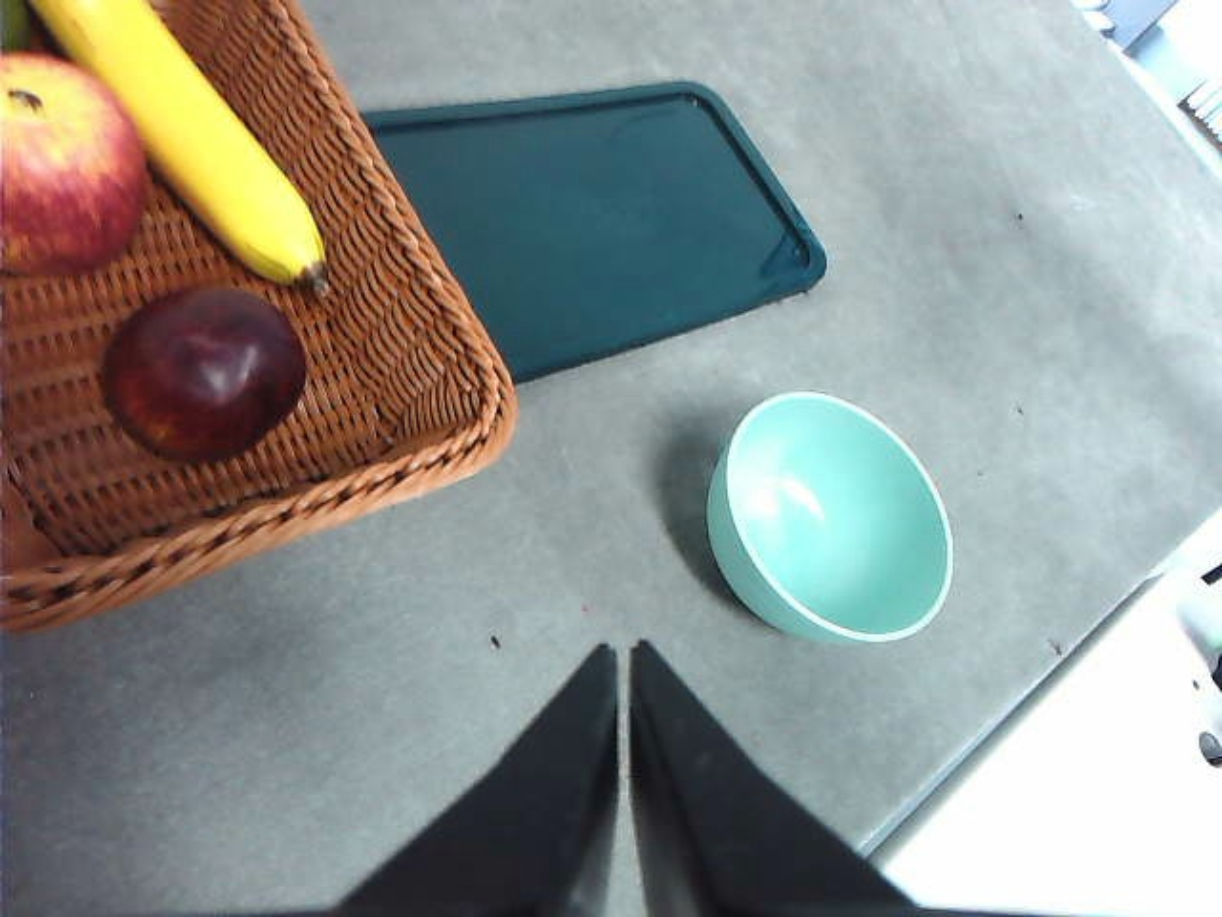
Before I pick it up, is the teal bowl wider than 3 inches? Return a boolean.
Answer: true
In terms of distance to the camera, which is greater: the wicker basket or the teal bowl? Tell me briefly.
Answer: The teal bowl is deeper.
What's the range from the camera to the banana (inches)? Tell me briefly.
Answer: 13.5 inches.
